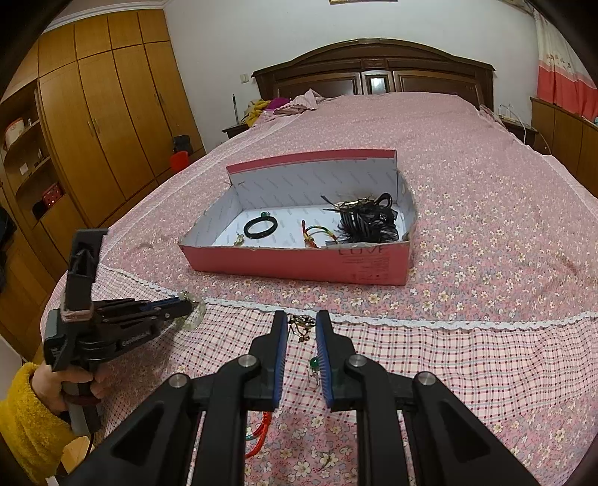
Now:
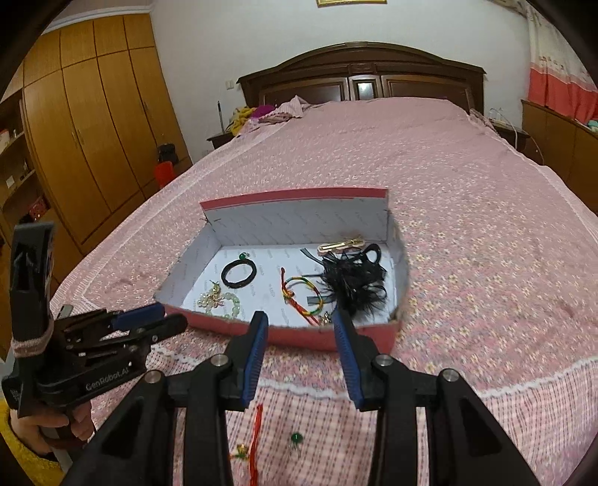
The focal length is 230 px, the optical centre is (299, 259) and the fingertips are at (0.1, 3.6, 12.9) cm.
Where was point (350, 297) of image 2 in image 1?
[365, 236]
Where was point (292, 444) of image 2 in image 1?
[311, 370]
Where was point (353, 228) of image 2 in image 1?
[366, 188]
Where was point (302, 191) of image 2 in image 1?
[321, 153]
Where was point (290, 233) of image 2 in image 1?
[309, 194]
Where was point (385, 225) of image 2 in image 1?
[395, 184]
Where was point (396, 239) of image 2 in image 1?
[405, 193]
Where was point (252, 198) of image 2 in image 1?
[274, 161]
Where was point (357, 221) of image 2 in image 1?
[369, 180]
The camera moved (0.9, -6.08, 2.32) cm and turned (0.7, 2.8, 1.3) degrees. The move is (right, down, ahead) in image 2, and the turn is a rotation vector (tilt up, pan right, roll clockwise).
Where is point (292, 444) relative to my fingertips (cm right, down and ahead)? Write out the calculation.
Match in image 1: (311, 370)
Lens distortion: too large to triangulate
Estimated depth ~ 14.1 cm
Right of the camera ~ -0.5 cm
Down from the camera ~ 14.9 cm
From the fingertips = (right, down, depth) - fingertips = (-0.5, 14.9, 14.1) - (0.1, 3.6, 12.9) = (-0.6, 11.3, 1.2) cm
Between the fingers? no
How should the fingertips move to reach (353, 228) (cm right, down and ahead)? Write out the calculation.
Match in image 1: (366, 188)
Lens distortion: too large to triangulate
Estimated depth ~ 29.4 cm
Right of the camera ~ 7.1 cm
Down from the camera ~ -4.0 cm
From the fingertips = (right, down, depth) - fingertips = (7.1, -4.0, 29.4) - (0.1, 3.6, 12.9) = (7.0, -7.6, 16.5) cm
Between the fingers? no
